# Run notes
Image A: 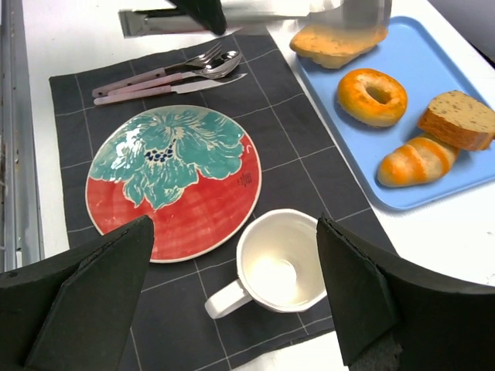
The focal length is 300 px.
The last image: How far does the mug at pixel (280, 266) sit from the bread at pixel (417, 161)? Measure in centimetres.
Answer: 21.3 cm
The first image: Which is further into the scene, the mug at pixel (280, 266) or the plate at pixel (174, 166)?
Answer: The plate
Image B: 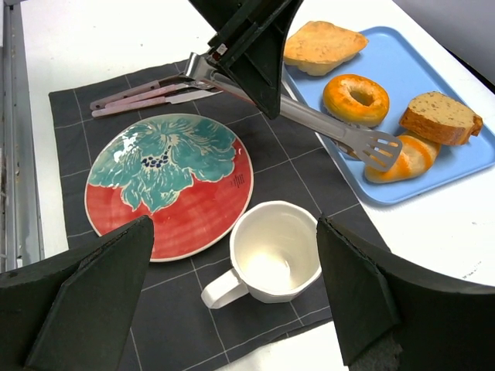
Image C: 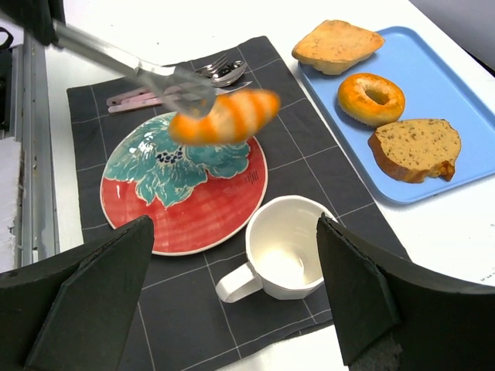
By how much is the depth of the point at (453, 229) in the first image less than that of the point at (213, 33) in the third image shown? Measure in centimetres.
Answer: 20.3 cm
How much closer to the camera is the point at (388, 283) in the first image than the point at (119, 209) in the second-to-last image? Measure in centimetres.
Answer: 31.0 cm
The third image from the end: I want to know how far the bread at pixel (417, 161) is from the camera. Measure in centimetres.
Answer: 36.8 cm
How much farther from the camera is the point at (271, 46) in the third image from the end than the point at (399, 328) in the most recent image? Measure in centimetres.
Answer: 42.0 cm
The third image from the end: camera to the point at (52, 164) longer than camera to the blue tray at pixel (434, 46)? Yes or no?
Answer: No
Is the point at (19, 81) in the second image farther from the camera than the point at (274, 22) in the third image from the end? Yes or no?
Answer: Yes
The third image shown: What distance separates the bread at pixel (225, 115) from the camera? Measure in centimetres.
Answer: 32.9 cm
